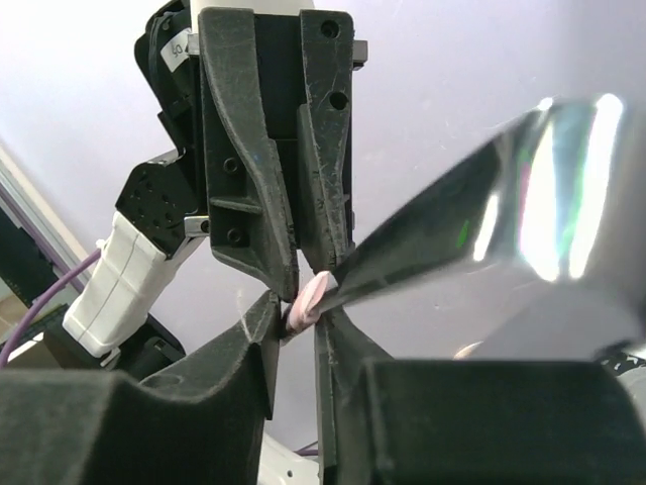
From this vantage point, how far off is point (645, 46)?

600 mm from the camera.

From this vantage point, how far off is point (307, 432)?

798 mm from the camera.

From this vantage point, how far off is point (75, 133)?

680 mm from the camera.

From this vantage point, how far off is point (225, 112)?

160 mm from the camera.

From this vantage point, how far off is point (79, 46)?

645 mm from the camera.

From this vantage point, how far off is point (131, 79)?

651 mm from the camera.

